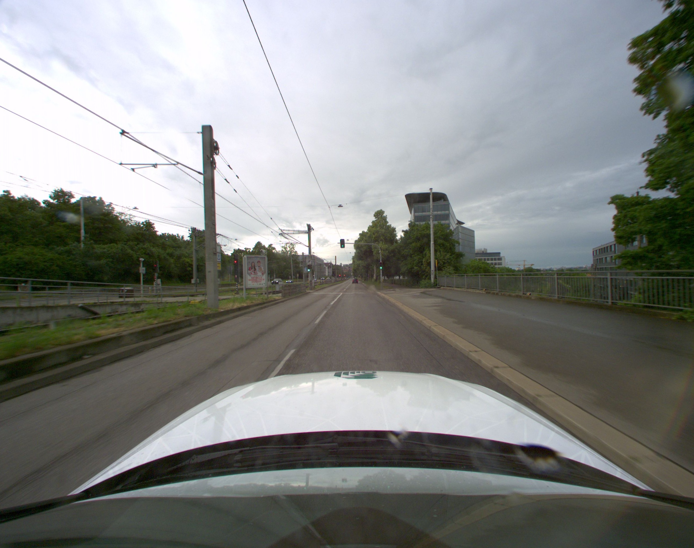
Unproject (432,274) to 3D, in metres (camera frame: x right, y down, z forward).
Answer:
(8.93, 0.17, 28.74)

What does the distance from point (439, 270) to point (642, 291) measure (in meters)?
23.0

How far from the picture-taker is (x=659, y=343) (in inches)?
198

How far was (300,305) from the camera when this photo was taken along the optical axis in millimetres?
14045

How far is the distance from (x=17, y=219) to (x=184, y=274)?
1985cm

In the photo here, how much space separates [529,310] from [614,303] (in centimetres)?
429

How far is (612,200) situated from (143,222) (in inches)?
2690

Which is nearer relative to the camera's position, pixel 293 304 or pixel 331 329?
pixel 331 329

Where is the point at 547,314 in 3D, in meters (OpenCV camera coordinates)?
(6.55, 1.37, 8.67)

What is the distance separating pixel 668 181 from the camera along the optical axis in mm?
6511

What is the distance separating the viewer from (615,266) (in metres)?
10.2

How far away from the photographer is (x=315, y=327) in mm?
7663

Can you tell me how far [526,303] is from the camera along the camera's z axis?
11619 mm

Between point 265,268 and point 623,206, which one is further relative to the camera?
point 265,268

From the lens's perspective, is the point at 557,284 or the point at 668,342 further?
the point at 557,284

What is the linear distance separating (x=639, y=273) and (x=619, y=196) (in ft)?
14.0

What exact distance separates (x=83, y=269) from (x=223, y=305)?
28.8 m

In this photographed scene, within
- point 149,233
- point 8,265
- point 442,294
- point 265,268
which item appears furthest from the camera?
point 149,233

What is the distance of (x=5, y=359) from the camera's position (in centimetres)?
386

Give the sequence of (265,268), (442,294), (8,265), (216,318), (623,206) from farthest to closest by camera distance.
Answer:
(8,265) > (442,294) > (265,268) > (623,206) > (216,318)

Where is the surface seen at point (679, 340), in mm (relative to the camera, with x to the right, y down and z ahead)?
(6467, 1329, 5127)

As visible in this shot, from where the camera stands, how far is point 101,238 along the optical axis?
38437mm

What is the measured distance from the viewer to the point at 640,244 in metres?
11.4
